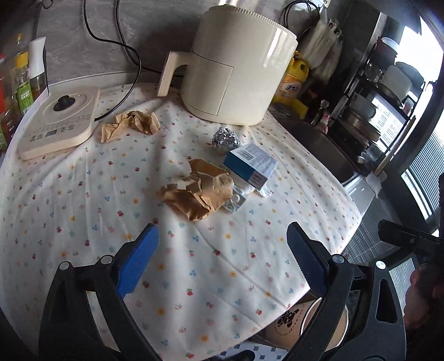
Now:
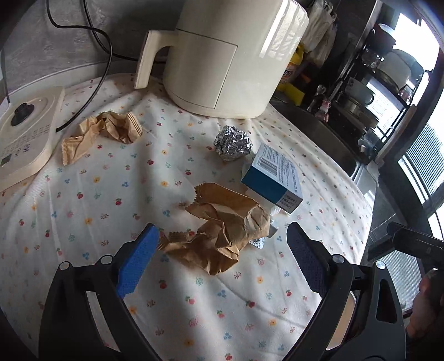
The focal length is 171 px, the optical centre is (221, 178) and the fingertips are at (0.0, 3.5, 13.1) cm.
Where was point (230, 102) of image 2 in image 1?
[229, 111]
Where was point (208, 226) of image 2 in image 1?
[193, 185]
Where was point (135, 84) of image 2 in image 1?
[157, 92]
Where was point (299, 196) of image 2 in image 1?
[264, 176]
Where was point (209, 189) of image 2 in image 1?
[198, 164]
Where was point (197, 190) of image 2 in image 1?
[191, 163]
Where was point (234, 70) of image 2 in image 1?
[232, 86]
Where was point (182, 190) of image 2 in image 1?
[182, 167]
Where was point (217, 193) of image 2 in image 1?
[203, 167]
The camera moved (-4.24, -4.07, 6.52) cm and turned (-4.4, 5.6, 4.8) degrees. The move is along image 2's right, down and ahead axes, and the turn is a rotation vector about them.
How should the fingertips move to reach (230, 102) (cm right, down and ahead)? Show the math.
In image 1: (229, 111)
Lens distortion: small
Corrected for the turn = (229, 111) rotated by (4.4, -5.6, -4.8) degrees = (206, 95)
Shift in x = 206 - 230 = -24 px
Pixels from centre = 206 - 221 = -15 px
Depth = (focal length * move right - pixels from centre * move ahead) / shift = (171 * (-4.24) - (-15) * 6.52) / (-24) = (-725.04 - (-97.8)) / (-24) = -627.24 / (-24) = 26.1 cm
Right of the camera: about 1.4 cm
Down from the camera: about -12.4 cm
Offset = (right, down, depth) - fingertips = (1.4, -12.4, 26.1) - (0.0, 3.5, 13.1) = (1.4, -15.9, 13.0) cm
Would closing now pinch that exact spot? no
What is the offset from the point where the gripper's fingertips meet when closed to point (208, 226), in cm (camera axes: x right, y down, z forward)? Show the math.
In image 1: (193, 185)
Lens distortion: small
Corrected for the turn = (193, 185) rotated by (4.4, -5.6, -4.8) degrees = (176, 175)
Shift in y = 175 - 226 = -51 px
Pixels from centre = 175 - 178 = -3 px
Depth = (focal length * move down - pixels from centre * move ahead) / shift = (171 * (-4.07) - (-3) * 6.52) / (-51) = (-695.97 - (-19.56)) / (-51) = -676.41 / (-51) = 13.3 cm
Right of the camera: about -1.1 cm
Down from the camera: about 3.9 cm
Offset = (right, down, depth) - fingertips = (-1.1, 3.9, 13.3) - (0.0, 3.5, 13.1) = (-1.1, 0.4, 0.2) cm
Would closing now pinch that exact spot? yes
